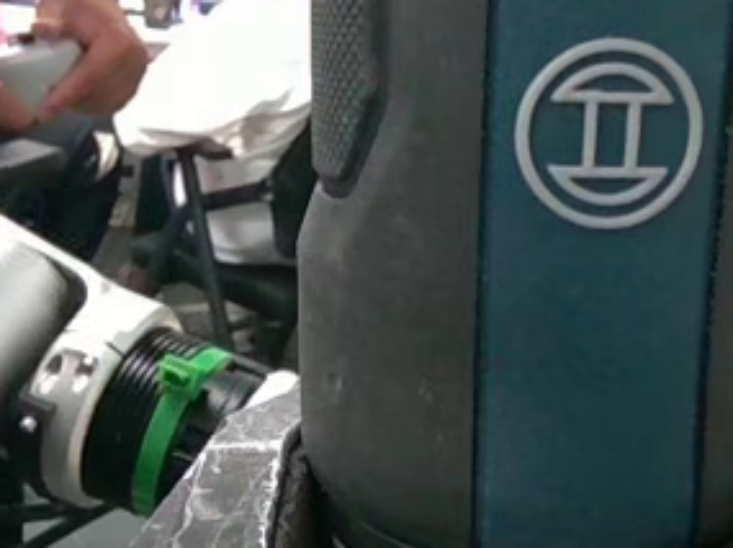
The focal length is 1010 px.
Tell me the distance between the camera and point (363, 96).
=> ~3 inches
Tell me the distance between the camera and point (474, 394).
=> ~3 inches
Tell me the distance between the camera and point (685, 420).
=> ~3 inches
Tell me the distance between the camera and point (93, 304).
=> ~12 inches
